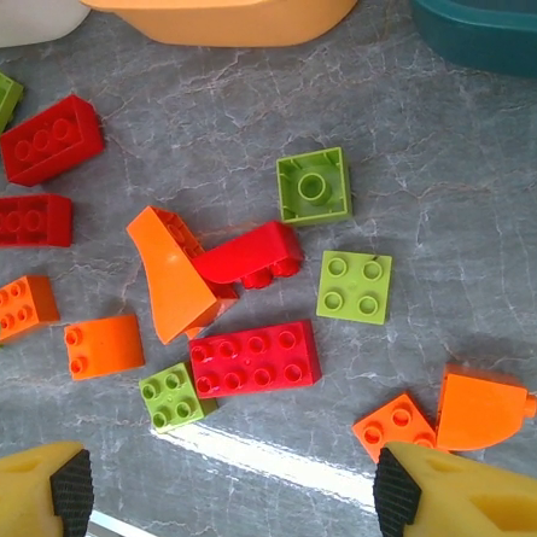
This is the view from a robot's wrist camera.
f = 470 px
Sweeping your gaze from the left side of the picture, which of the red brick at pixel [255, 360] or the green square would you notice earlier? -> the green square
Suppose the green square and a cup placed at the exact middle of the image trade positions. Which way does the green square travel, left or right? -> right
